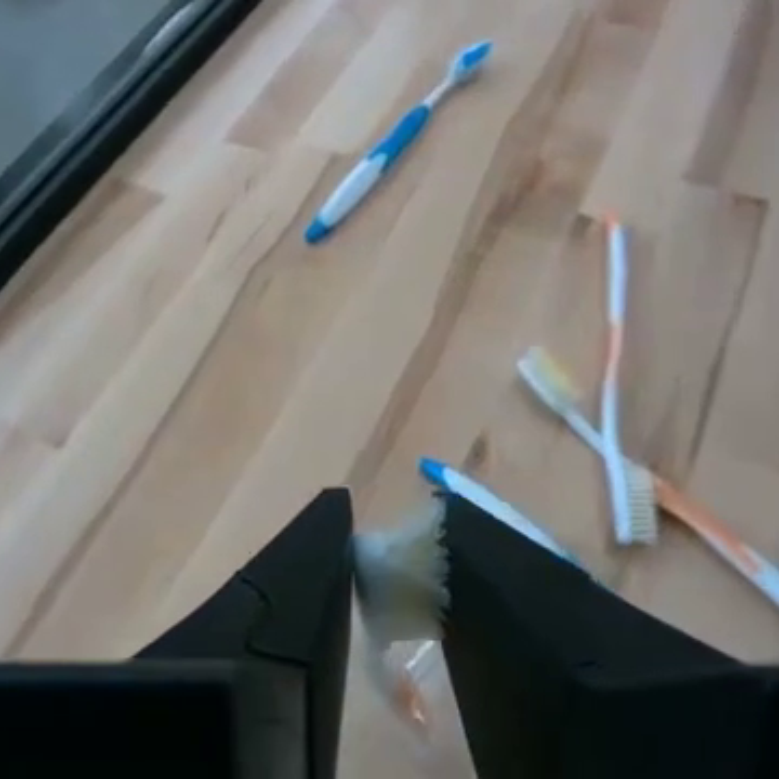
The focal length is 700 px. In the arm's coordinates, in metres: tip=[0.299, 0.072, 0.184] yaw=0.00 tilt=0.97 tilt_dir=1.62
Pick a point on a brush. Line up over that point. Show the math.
Brush: at (539, 368)
Spot straight below the gripper: (391, 734)
Gap right in the image: about 0.076 m
Gap up in the image: about 0.150 m
Image right, in the arm's axes = (cos(yaw), sin(yaw)) = (cos(0.00), sin(0.00)) = (1.000, 0.000)
Image up, in the arm's axes = (-sin(yaw), cos(yaw)) = (0.000, 1.000)
Move = gap right * image right + gap up * image up = 0.076 * (1.000, 0.000) + 0.150 * (0.000, 1.000) = (0.076, 0.150) m
Target = tip + move = (0.299, 0.072) + (0.076, 0.150) = (0.375, 0.222) m
Length of the move = sqrt(0.076^2 + 0.150^2) = 0.168 m
Lined up before moving (within 0.02 m)? 0.168 >= 0.02, so no
